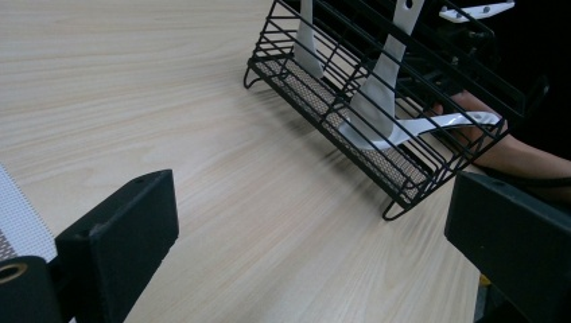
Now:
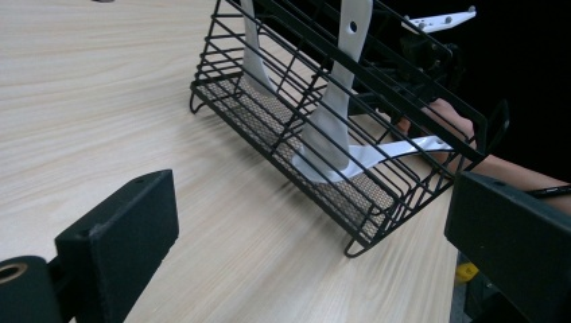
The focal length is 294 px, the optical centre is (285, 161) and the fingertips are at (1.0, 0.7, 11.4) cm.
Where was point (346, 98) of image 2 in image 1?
[396, 69]
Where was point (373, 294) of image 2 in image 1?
[409, 252]
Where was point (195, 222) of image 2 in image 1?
[251, 178]
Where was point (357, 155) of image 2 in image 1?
[403, 124]
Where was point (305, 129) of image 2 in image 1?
[355, 99]
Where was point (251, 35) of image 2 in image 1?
[306, 12]
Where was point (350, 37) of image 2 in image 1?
[405, 12]
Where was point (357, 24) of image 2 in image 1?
[412, 1]
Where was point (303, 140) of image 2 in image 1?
[353, 109]
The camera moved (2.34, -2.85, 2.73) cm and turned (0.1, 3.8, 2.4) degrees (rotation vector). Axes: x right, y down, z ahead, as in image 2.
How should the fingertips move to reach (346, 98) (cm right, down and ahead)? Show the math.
Match in image 1: (396, 69)
Lens distortion: small
Corrected for the turn = (396, 69) rotated by (-0.1, -3.8, -2.4) degrees = (370, 68)
Disparity in y = 68 − 98 = -30 px
Pixels from centre = 68 − 161 = -93 px
Depth = (focal length × move down − pixels from centre × move ahead) ÷ disparity = (294 × (-2.85) − (-93) × 2.73) ÷ (-30) = (-837.9 − (-253.89)) ÷ (-30) = -584.01 ÷ (-30) = 19.5 cm
Right of the camera = (x − centre x) × depth ÷ focal length = (346 − 285) × 19.5 ÷ 294 = 4.0 cm
Down from the camera = (y − centre y) × depth ÷ focal length = (98 − 161) × 19.5 ÷ 294 = -4.2 cm
Offset = (right, down, depth) − fingertips = (4.0, -4.2, 19.5) − (1.0, 0.7, 11.4) = (3.0, -4.9, 8.1) cm
Between the fingers? no
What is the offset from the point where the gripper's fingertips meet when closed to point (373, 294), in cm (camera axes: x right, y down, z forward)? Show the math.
Match in image 1: (409, 252)
Lens distortion: small
Corrected for the turn = (409, 252) rotated by (-0.1, -3.8, -2.4) degrees = (390, 245)
Disparity in y = 245 − 294 = -49 px
Pixels from centre = 245 − 161 = 84 px
Depth = (focal length × move down − pixels from centre × move ahead) ÷ disparity = (294 × (-2.85) − 84 × 2.73) ÷ (-49) = (-837.9 − 229.32) ÷ (-49) = -1067.22 ÷ (-49) = 21.8 cm
Right of the camera = (x − centre x) × depth ÷ focal length = (373 − 285) × 21.8 ÷ 294 = 6.5 cm
Down from the camera = (y − centre y) × depth ÷ focal length = (294 − 161) × 21.8 ÷ 294 = 9.9 cm
Offset = (right, down, depth) − fingertips = (6.5, 9.9, 21.8) − (1.0, 0.7, 11.4) = (5.5, 9.2, 10.4) cm
Between the fingers? no
